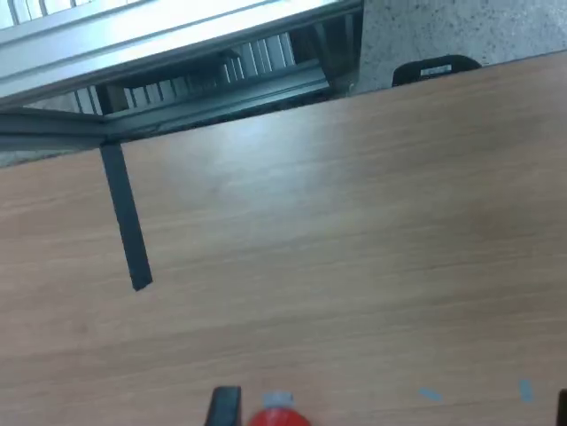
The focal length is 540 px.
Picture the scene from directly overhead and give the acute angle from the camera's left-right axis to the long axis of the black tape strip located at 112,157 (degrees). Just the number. 78
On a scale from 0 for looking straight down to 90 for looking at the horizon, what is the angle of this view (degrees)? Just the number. 11
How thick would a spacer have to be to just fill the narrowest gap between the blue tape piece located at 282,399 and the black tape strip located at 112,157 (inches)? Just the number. 6.8
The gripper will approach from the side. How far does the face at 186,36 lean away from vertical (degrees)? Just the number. 82
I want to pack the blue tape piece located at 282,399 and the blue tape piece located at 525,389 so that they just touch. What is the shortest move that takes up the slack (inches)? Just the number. 9.1
